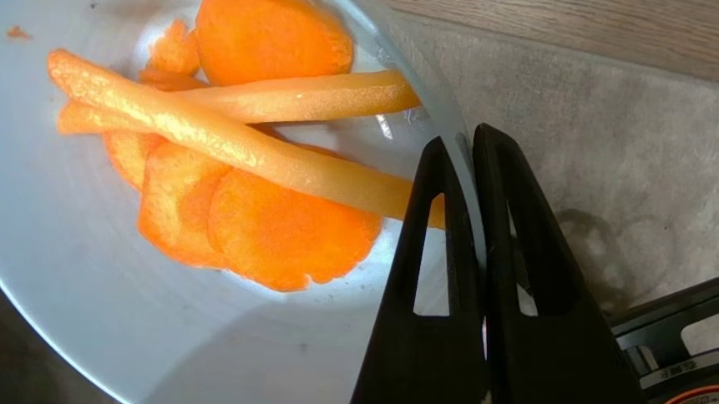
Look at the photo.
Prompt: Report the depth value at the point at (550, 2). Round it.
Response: roughly 27 inches

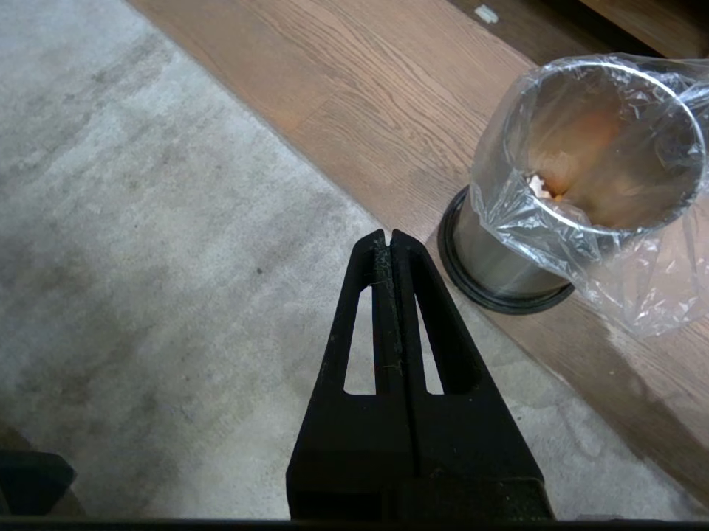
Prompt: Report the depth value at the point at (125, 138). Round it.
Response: roughly 34 inches

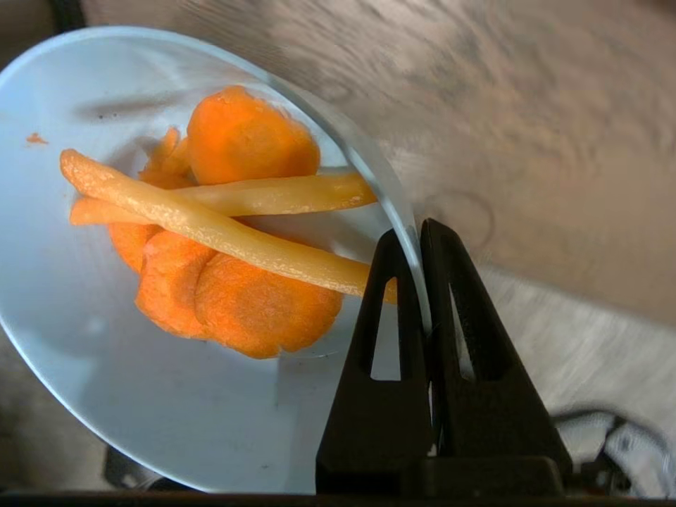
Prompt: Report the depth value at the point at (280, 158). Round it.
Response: roughly 5 inches

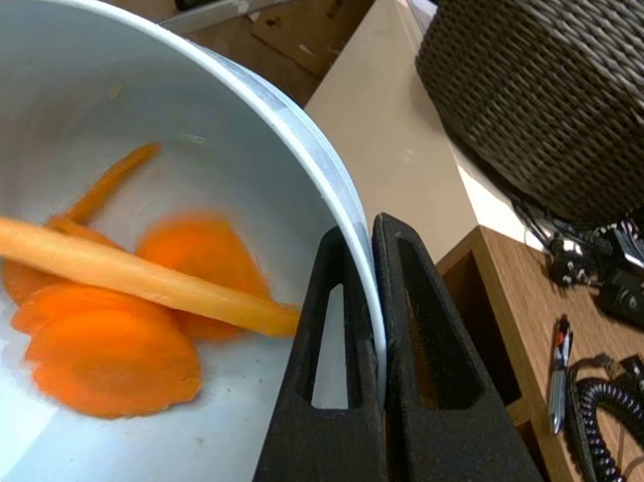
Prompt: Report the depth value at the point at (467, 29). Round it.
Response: roughly 23 inches

